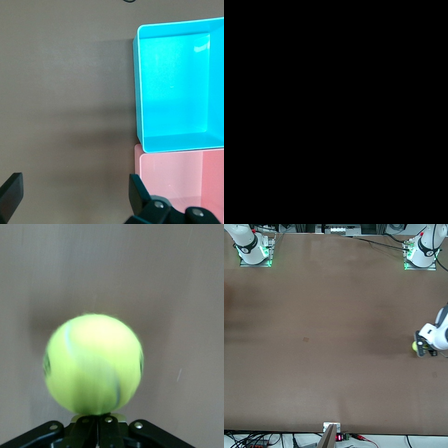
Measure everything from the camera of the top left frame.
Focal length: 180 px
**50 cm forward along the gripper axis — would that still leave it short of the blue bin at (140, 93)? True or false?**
False

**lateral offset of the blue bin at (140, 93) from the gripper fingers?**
Right by 5.6 in

